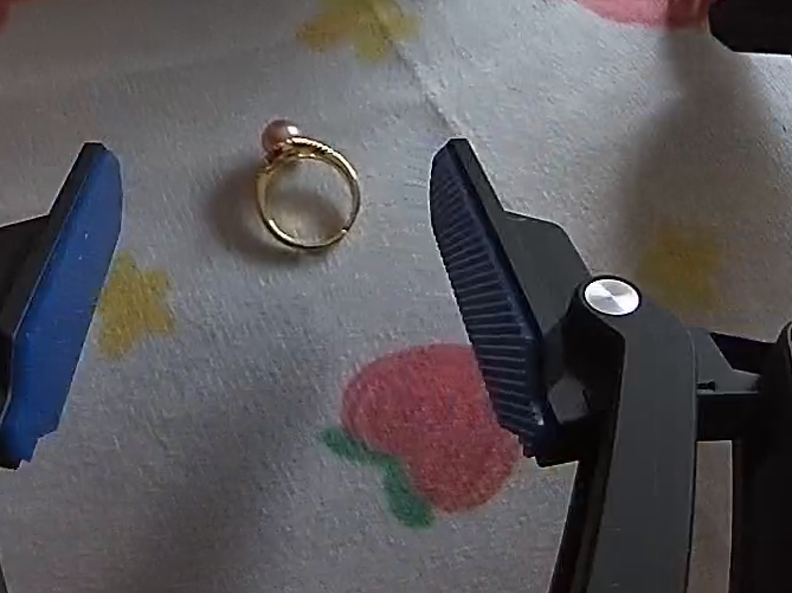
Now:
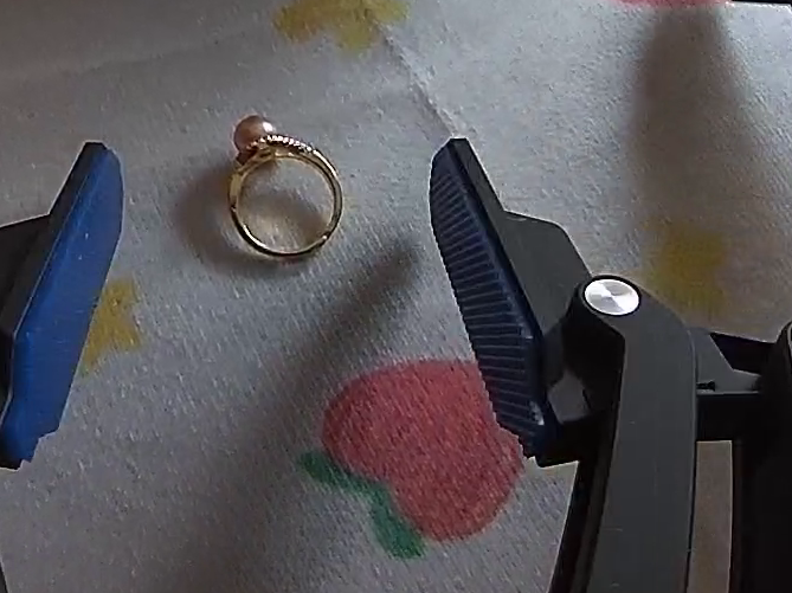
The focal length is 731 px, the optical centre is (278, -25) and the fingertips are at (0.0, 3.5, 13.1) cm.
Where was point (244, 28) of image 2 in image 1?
[268, 40]
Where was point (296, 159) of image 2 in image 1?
[317, 160]
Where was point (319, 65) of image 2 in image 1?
[338, 74]
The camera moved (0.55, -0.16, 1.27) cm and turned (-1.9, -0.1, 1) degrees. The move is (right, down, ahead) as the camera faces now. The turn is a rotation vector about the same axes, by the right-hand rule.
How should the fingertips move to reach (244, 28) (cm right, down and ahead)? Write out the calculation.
In image 1: (268, 40)
Lens distortion: small
Corrected for the turn = (268, 40) rotated by (1.9, 0.1, -1) degrees = (270, 16)
Parallax in x = 270 - 244 = 26 px
Pixels from centre = 270 - 278 = -8 px
Depth = (focal length * move right - pixels from centre * move ahead) / parallax = (731 * 0.55 - (-8) * 1.27) / 26 = (402.05 - (-10.16)) / 26 = 412.21 / 26 = 15.9 cm
Right of the camera = (x - centre x) * depth / focal length = (244 - 278) * 15.9 / 731 = -0.7 cm
Down from the camera = (y - centre y) * depth / focal length = (28 - (-25)) * 15.9 / 731 = 1.2 cm
Offset = (right, down, depth) - fingertips = (-0.7, 1.2, 15.9) - (0.0, 3.5, 13.1) = (-0.7, -2.3, 2.8) cm
Between the fingers? no
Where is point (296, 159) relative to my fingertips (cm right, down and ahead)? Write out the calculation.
In image 1: (317, 160)
Lens distortion: small
Corrected for the turn = (317, 160) rotated by (1.9, 0.1, -1) degrees = (321, 134)
Parallax in x = 321 - 296 = 25 px
Pixels from centre = 321 - 278 = 43 px
Depth = (focal length * move right - pixels from centre * move ahead) / parallax = (731 * 0.55 - 43 * 1.27) / 25 = (402.05 - 54.61) / 25 = 347.44 / 25 = 13.9 cm
Right of the camera = (x - centre x) * depth / focal length = (296 - 278) * 13.9 / 731 = 0.3 cm
Down from the camera = (y - centre y) * depth / focal length = (159 - (-25)) * 13.9 / 731 = 3.5 cm
Offset = (right, down, depth) - fingertips = (0.3, 3.5, 13.9) - (0.0, 3.5, 13.1) = (0.3, 0.0, 0.8) cm
Between the fingers? maybe
